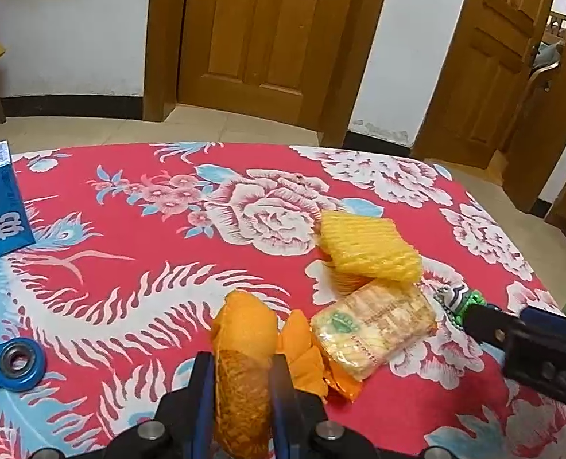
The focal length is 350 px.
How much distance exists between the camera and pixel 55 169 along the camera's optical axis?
25.8 centimetres

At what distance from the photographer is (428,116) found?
1591 millimetres

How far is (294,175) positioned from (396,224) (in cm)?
10.1

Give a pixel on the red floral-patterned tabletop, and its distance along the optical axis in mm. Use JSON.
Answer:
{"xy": [134, 214], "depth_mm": 233}

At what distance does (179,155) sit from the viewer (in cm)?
30.9

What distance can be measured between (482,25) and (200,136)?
1640 millimetres

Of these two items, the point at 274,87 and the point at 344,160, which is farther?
the point at 274,87

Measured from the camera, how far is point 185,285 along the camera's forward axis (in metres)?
0.195

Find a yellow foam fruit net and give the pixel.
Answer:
(367, 247)

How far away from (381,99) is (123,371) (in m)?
1.658

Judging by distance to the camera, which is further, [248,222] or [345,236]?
[248,222]

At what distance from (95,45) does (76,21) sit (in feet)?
0.549

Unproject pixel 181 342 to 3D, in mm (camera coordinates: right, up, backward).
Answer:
(-51, -56, -166)

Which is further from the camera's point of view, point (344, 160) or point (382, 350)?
point (344, 160)

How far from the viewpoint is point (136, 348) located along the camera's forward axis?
0.514ft

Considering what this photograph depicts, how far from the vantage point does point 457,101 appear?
1.794m

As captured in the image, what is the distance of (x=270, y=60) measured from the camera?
5.462 feet

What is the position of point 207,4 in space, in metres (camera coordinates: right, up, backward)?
(-0.339, 1.146, -1.491)

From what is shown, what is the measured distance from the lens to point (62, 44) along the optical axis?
1.313 meters
